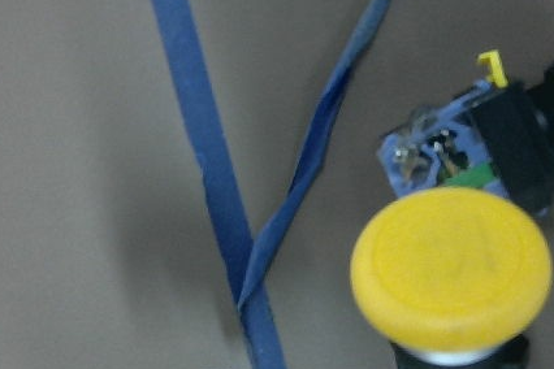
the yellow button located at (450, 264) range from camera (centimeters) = 11
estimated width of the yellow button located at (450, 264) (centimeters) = 4
